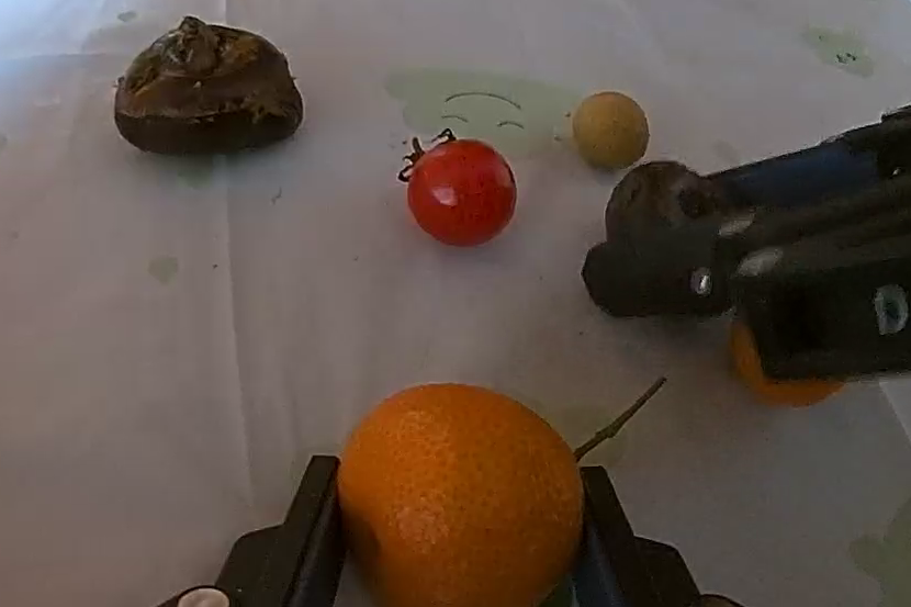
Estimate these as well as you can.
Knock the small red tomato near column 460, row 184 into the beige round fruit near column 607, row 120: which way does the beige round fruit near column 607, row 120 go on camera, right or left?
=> Right.
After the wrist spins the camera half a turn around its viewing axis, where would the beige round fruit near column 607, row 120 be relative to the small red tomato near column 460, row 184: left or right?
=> Left.
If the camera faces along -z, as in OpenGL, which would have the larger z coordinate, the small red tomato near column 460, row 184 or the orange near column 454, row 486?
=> The orange.
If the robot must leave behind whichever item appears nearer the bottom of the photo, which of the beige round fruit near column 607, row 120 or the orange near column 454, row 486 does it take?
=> The beige round fruit.
